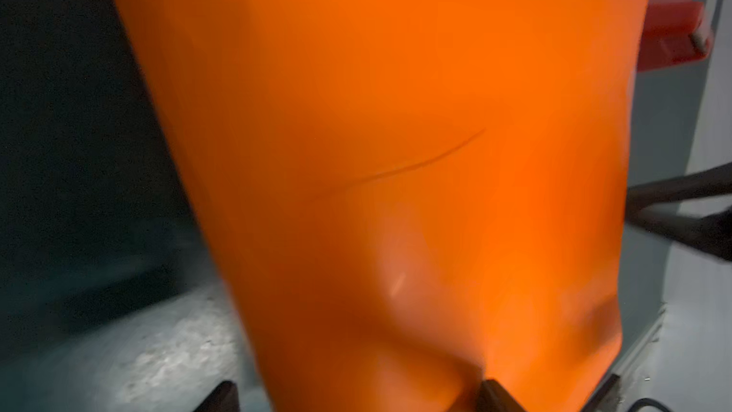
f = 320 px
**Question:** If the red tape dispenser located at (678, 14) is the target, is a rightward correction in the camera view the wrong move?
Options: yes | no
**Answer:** no

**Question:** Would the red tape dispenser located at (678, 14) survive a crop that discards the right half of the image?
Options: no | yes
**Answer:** no

